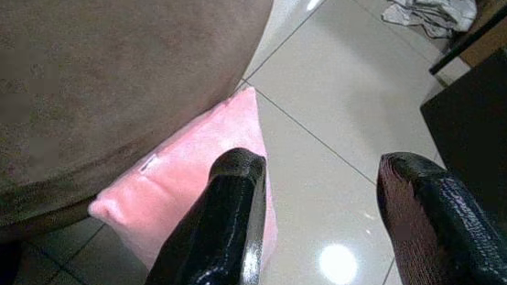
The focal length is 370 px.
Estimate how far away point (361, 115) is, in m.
1.06
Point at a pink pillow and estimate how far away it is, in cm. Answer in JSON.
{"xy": [198, 164], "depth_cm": 48.8}
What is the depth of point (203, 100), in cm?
51.4
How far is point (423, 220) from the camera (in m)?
0.07
